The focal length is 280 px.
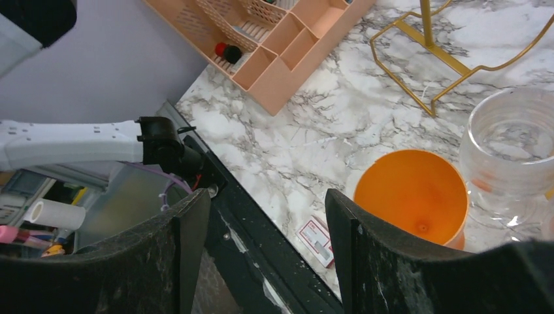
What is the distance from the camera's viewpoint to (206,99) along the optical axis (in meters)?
0.704

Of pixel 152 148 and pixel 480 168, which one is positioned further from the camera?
pixel 152 148

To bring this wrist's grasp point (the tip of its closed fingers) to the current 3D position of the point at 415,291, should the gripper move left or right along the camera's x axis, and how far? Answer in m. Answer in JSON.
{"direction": "right", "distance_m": 0.032}

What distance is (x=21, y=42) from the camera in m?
0.319

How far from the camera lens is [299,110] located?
0.530 m

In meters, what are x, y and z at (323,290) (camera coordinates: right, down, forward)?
(0.061, 0.179, 0.382)

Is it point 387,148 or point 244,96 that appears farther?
point 244,96

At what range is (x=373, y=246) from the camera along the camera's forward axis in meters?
0.077

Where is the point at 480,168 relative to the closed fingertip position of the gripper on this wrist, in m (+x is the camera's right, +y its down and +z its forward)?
(0.152, -0.012, 0.055)

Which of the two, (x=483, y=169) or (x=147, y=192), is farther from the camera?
(x=147, y=192)

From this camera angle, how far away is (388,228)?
0.302 feet

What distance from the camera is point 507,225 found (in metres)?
0.308

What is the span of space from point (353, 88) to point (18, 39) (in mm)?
454

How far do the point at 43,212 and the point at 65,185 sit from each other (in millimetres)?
119

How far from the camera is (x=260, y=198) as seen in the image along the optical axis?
0.496 metres

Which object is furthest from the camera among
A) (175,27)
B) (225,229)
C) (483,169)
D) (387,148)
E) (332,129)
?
(175,27)

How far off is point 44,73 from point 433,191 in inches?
30.55

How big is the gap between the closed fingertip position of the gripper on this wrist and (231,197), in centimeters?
39.7

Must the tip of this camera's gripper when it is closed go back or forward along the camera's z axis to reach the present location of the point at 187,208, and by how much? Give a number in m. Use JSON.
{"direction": "back", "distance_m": 0.035}

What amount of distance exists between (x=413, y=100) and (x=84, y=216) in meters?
0.867

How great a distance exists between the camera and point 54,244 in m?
0.753

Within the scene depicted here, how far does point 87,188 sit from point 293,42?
2.383ft

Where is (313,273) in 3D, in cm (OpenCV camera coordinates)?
(4.9, 16.2, 40.1)

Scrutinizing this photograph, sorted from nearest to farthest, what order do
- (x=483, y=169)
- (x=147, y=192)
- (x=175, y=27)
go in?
(x=483, y=169) → (x=175, y=27) → (x=147, y=192)

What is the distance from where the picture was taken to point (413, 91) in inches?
16.78

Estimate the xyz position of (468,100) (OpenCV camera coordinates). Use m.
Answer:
(0.258, -0.079, 0.380)

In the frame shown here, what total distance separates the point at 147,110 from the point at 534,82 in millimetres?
810
